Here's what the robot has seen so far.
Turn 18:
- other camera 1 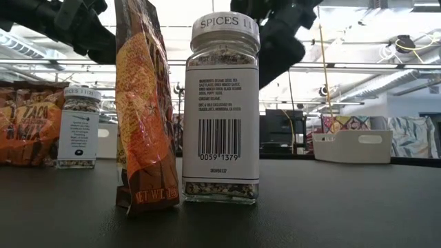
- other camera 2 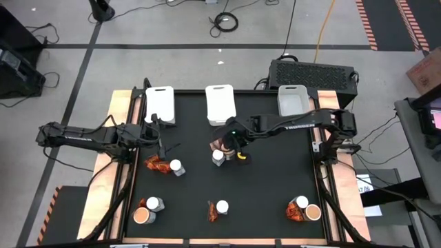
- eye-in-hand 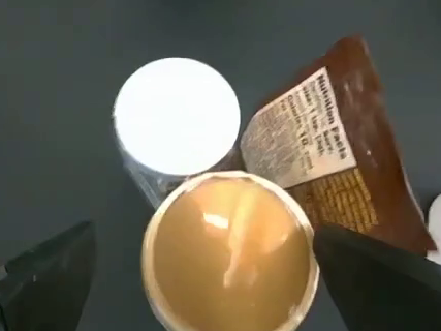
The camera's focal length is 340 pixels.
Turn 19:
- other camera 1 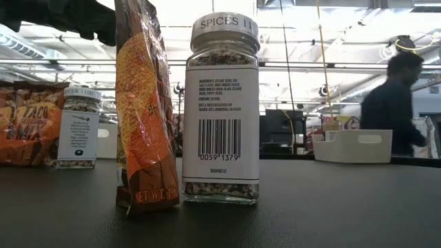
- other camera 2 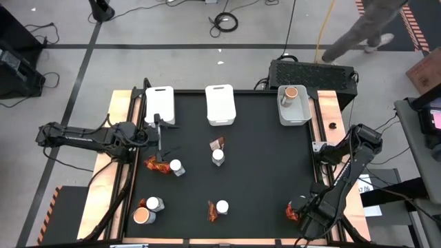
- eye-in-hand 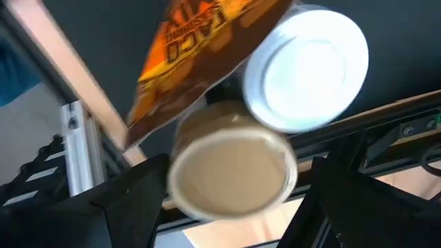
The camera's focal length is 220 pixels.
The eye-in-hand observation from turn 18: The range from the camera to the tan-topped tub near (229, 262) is 10.5 cm.
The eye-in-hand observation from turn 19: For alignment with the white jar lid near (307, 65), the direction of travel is right.
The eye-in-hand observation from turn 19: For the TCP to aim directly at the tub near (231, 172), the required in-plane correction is 0.6 cm to the left and 0.3 cm down.
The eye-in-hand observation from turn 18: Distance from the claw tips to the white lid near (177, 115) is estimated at 4.5 cm.
